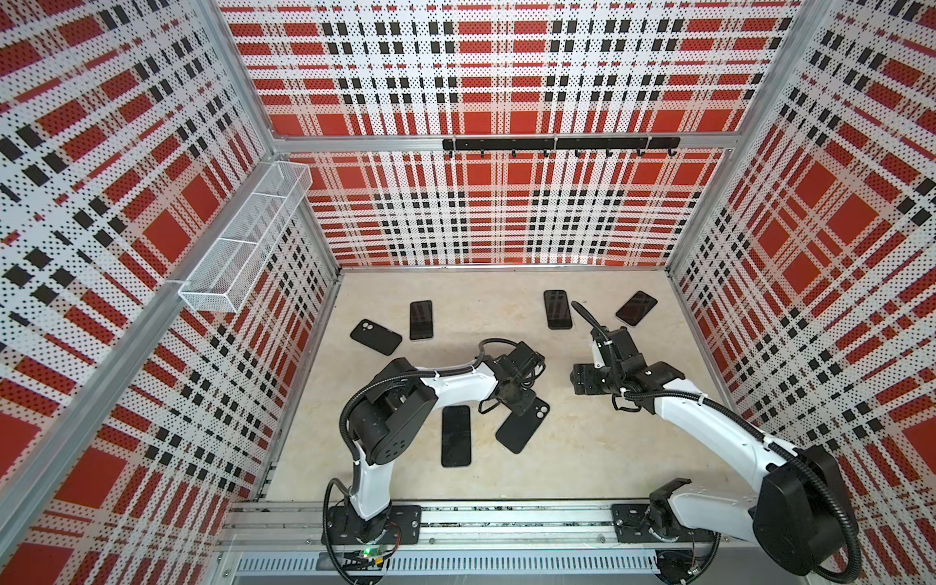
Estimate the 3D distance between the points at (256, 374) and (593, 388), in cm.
79.6
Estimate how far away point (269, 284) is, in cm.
91.9
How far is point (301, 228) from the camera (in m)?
1.083
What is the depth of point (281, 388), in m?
0.966
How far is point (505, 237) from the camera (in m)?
1.206
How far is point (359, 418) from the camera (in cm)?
50.8
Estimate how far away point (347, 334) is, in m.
1.068
